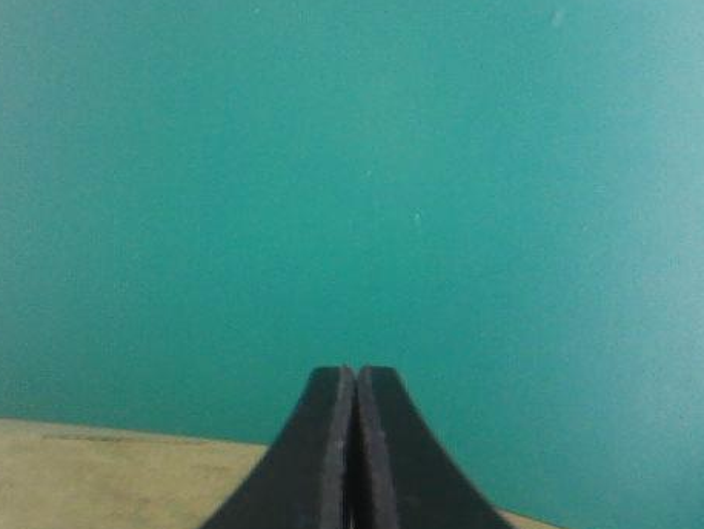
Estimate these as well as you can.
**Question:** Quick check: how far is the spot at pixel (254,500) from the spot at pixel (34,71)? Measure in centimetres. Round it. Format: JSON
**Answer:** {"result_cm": 49}

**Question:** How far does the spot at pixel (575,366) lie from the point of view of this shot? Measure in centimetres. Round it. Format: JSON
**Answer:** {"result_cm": 25}

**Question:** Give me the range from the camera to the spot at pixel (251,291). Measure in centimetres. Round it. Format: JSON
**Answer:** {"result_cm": 34}

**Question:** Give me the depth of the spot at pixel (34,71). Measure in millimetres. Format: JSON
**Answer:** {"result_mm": 500}

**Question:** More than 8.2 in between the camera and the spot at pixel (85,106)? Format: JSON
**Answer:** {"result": true}

